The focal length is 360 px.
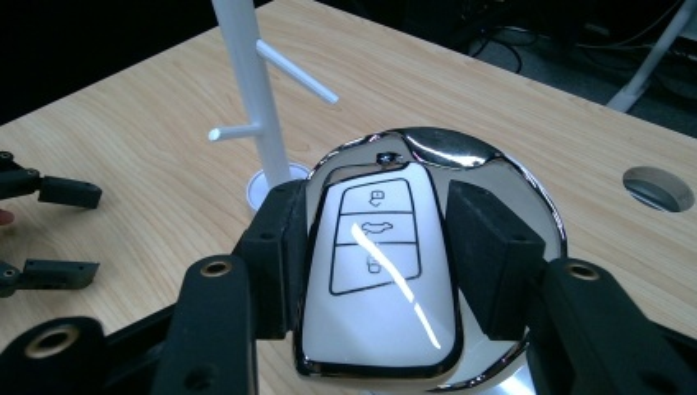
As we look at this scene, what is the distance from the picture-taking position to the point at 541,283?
7.2cm

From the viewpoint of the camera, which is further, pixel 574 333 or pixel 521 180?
pixel 521 180

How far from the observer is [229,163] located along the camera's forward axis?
33.3 cm

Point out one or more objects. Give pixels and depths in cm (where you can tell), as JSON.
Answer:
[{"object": "white car key fob", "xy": [373, 288]}, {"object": "shiny chrome dish", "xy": [493, 165], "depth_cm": 16.2}, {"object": "white stand", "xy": [247, 74], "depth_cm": 20.4}]

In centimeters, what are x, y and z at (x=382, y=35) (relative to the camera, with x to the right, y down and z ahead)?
(4.5, -21.4, 47.1)

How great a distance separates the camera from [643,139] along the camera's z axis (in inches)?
12.91

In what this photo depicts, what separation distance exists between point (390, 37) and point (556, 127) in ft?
0.785

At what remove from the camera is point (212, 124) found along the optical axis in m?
0.372

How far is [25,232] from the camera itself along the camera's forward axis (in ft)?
0.963

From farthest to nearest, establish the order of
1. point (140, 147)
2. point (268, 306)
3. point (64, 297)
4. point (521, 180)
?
point (140, 147) → point (64, 297) → point (521, 180) → point (268, 306)

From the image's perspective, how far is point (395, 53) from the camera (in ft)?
1.451

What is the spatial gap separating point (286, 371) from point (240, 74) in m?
0.179

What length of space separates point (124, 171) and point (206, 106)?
110 mm

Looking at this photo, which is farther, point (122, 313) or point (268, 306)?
point (122, 313)

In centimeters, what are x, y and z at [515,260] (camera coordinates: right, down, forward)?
(3.4, 1.3, 7.3)

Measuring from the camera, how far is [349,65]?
1.410ft

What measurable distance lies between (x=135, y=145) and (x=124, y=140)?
0.057 ft

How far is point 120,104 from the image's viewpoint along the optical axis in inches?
15.84
